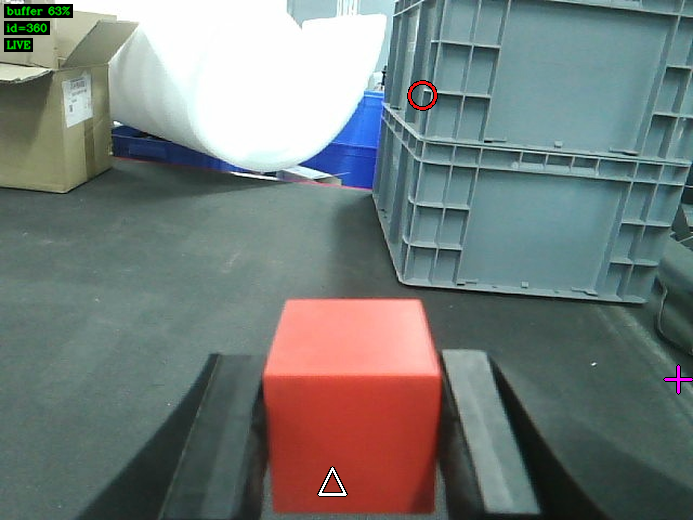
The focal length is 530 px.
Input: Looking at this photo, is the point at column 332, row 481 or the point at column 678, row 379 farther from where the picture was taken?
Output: the point at column 678, row 379
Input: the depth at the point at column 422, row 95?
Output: around 74.7 cm
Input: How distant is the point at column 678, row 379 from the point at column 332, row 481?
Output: around 70.6 cm
